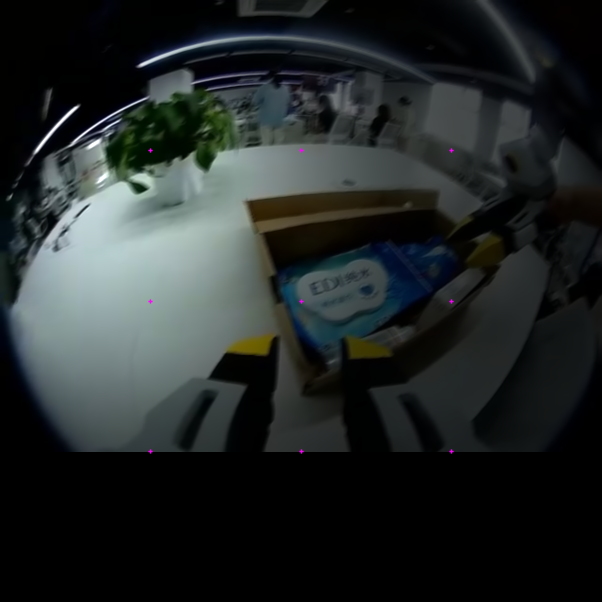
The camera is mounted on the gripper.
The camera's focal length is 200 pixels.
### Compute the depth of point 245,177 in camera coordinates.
around 0.561 metres

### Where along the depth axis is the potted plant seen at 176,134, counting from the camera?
around 0.294 metres

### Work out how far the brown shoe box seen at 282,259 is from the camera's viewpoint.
around 0.229 metres

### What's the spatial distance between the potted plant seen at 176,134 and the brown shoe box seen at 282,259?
around 0.356 metres

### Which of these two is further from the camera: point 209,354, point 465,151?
point 465,151

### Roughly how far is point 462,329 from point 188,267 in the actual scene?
around 0.427 metres

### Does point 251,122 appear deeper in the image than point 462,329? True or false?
true

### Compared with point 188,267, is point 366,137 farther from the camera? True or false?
true

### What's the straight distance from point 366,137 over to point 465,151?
around 2.530 metres

